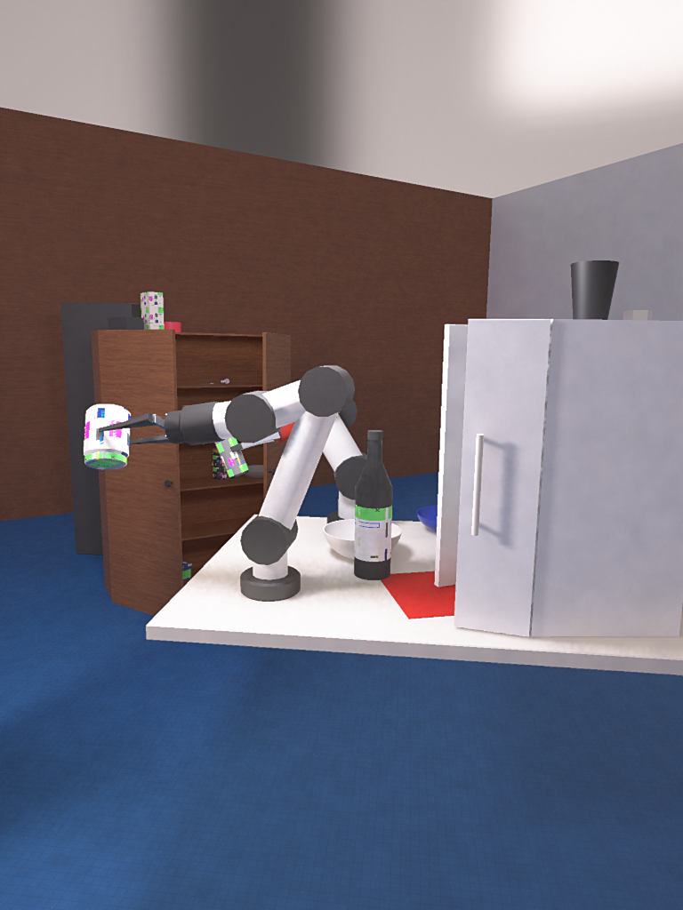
<question>Work out whether the jar located at x=106, y=443 or the nut located at x=638, y=315 is the more distant one.</question>
<answer>The jar.</answer>
<question>Work out whether the can located at x=231, y=458 or the cup located at x=592, y=288 is the more distant one.</question>
<answer>The can.</answer>
<question>Work out whether the surface at x=539, y=674 or the surface at x=422, y=860 is the more distant one.</question>
<answer>The surface at x=539, y=674.</answer>
<question>Work out whether the surface at x=438, y=530 or the surface at x=121, y=735 is the more distant one.</question>
<answer>The surface at x=121, y=735.</answer>
<question>Work out whether the surface at x=450, y=582 or the surface at x=75, y=443 is the more distant one.</question>
<answer>The surface at x=75, y=443.</answer>
<question>Please report the distance between the lens and the surface at x=150, y=407.</question>
<answer>239 centimeters.</answer>
